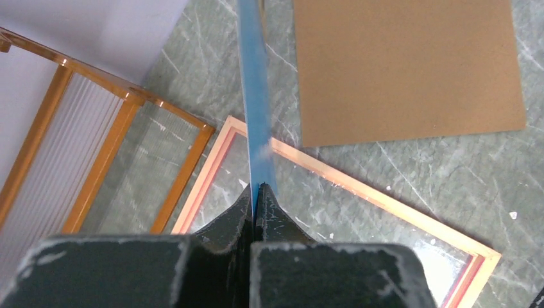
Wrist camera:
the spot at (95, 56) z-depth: 440 mm.
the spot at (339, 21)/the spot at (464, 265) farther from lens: The spot at (339, 21).
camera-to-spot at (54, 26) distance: 370 mm.
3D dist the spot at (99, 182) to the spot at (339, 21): 431 mm.
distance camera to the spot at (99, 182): 364 mm.
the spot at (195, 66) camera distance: 512 mm.
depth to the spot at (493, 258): 356 mm.
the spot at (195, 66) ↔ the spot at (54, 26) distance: 209 mm.
